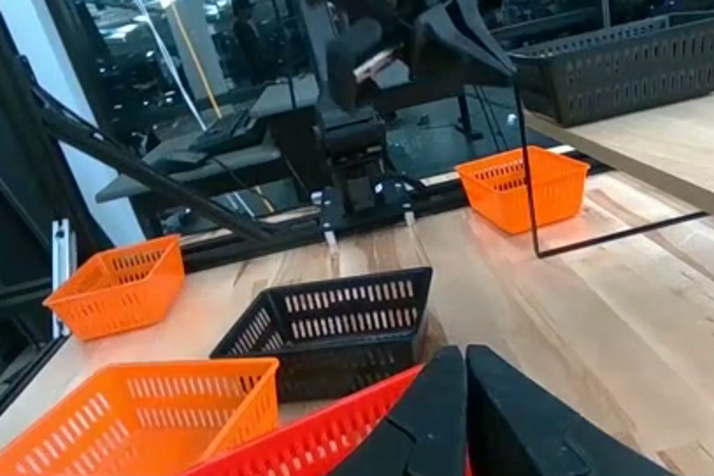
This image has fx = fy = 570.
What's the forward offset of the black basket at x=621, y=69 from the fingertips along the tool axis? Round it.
roughly 0.36 meters
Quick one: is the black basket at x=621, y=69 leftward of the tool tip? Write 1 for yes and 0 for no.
0
